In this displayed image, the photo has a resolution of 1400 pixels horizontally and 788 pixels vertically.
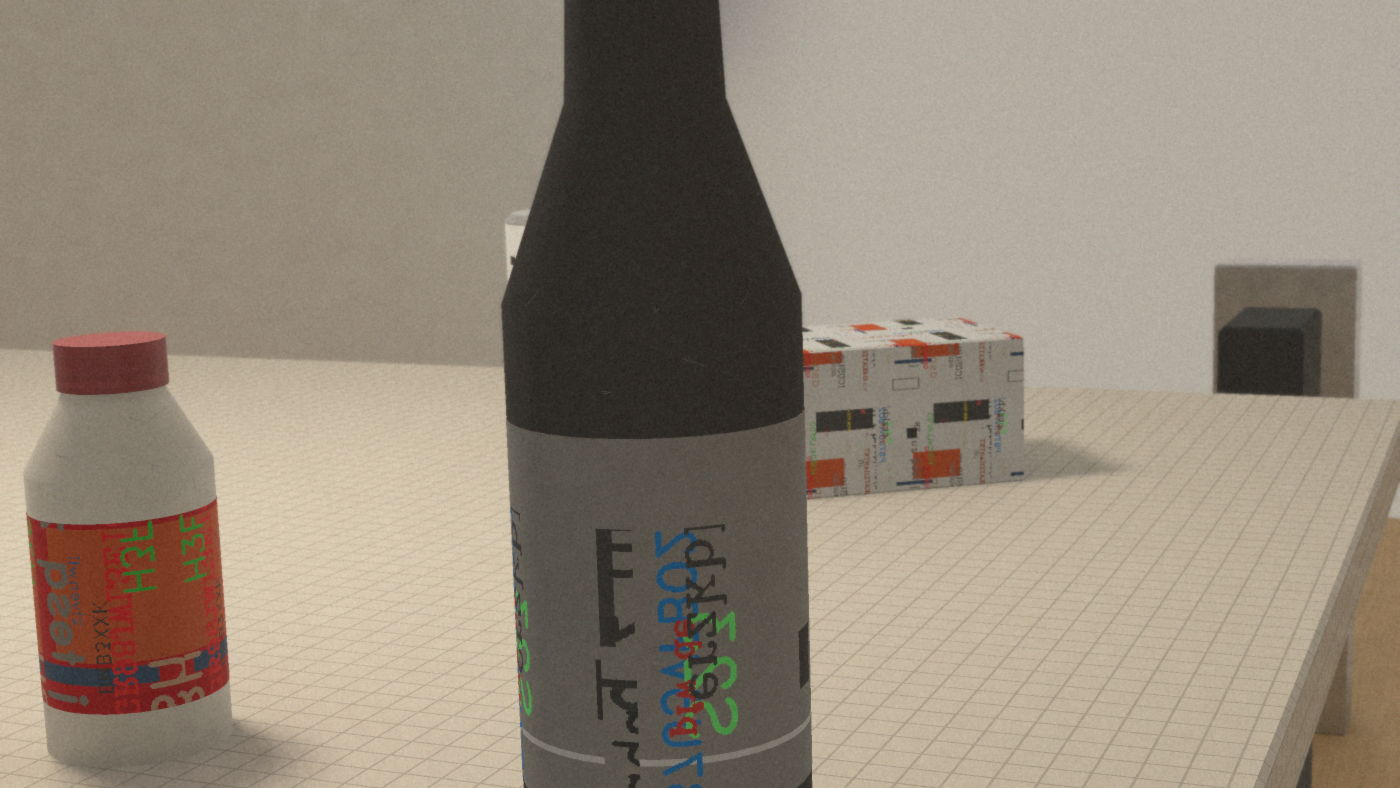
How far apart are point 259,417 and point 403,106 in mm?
3983

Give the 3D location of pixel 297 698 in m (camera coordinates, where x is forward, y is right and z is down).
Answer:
(0.595, -0.120, 0.091)

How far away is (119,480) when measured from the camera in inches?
20.77

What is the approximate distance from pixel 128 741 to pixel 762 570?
23.5 cm

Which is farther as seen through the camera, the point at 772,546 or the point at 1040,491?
the point at 1040,491

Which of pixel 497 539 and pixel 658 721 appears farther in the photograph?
pixel 497 539

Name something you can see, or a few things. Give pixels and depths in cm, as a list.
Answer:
- box (911, 406): 84.5 cm

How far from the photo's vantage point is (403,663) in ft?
2.055

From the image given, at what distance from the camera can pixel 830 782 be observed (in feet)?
1.682

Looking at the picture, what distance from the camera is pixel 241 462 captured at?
95.8cm

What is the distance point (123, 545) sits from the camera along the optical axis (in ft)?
1.740

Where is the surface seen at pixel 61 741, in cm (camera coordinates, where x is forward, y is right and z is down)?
(54.4, -17.5, 9.5)

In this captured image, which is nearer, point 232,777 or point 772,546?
point 772,546

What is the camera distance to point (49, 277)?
160.55 inches

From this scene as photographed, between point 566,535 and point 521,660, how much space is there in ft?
0.113

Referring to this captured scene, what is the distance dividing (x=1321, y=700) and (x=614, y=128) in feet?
1.217

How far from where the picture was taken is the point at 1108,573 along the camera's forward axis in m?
0.708

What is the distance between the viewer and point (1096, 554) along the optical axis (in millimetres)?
735
